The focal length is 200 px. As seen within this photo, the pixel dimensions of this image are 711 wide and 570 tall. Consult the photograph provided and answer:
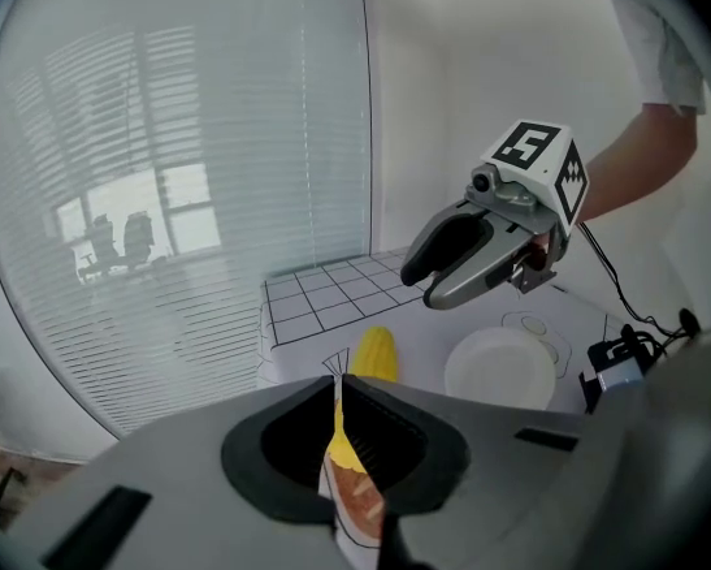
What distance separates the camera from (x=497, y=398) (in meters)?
0.169

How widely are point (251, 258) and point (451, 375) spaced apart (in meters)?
0.419

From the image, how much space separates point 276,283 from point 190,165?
0.291 meters

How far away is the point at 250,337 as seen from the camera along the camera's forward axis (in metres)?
0.466

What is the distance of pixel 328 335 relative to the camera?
267 millimetres

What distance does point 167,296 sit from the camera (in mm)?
318

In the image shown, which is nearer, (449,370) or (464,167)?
(449,370)

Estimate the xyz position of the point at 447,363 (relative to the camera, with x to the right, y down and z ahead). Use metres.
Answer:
(0.106, 0.089, 0.207)

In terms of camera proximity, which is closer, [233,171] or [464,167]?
[233,171]

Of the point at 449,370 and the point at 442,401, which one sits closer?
the point at 442,401

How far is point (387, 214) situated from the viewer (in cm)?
50.6

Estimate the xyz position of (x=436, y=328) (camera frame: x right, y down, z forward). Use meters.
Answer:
(0.119, 0.064, 0.278)

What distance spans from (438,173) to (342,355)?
23.13 inches

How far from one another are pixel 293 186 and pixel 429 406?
0.432 meters

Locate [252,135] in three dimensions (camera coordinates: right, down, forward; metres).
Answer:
(-0.191, -0.288, 0.290)

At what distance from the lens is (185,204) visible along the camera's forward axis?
278 millimetres

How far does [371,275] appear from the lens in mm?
422

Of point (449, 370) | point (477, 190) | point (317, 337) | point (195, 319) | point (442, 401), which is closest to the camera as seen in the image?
point (442, 401)

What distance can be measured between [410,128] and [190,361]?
85.6 cm

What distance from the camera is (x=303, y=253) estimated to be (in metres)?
0.454

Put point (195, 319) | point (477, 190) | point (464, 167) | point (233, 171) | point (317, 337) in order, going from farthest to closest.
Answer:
1. point (464, 167)
2. point (195, 319)
3. point (233, 171)
4. point (317, 337)
5. point (477, 190)

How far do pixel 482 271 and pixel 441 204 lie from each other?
55.8 cm

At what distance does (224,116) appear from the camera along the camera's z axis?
0.246 m
